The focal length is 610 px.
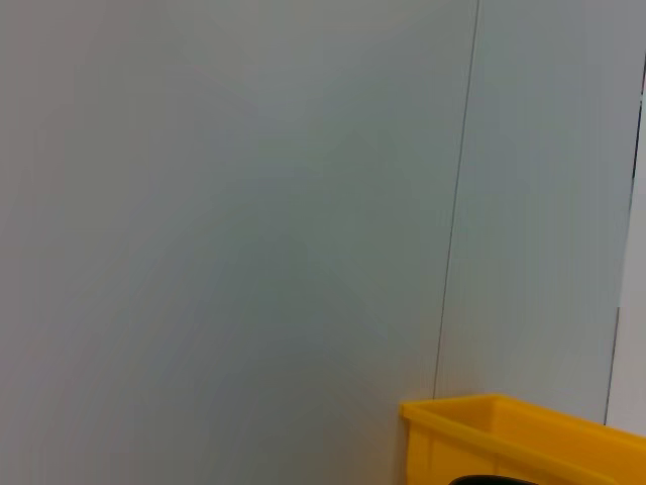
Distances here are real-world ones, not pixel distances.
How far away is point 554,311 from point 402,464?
0.293 metres

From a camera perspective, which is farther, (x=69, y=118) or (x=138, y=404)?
(x=138, y=404)

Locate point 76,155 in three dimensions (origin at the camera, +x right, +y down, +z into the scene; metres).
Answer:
(-0.128, -0.048, 0.331)

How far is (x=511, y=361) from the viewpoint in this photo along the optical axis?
25.89 inches

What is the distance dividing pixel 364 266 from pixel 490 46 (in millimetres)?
260

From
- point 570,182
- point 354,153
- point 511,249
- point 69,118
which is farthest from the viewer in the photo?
point 570,182

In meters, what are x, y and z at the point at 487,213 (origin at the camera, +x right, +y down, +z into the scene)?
(0.168, -0.031, 0.606)

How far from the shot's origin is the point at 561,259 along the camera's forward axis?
2.360 feet

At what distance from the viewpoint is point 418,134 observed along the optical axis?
0.525 metres

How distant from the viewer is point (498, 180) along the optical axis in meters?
0.615

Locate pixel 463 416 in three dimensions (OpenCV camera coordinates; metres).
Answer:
(0.137, 0.160, 0.575)

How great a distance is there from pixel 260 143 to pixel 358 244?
0.121 meters

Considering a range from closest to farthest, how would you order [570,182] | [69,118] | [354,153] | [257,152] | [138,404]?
[69,118]
[138,404]
[257,152]
[354,153]
[570,182]

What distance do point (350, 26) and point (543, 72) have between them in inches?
11.59

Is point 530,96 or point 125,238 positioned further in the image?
point 530,96

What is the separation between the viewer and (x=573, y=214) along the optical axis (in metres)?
0.732

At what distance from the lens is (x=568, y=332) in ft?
2.453

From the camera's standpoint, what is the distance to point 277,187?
1.394 feet

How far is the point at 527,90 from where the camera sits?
25.25 inches

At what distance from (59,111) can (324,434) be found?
0.977 feet

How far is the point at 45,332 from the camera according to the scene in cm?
32.8

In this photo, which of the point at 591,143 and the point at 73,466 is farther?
the point at 591,143

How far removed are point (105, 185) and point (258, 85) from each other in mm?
125
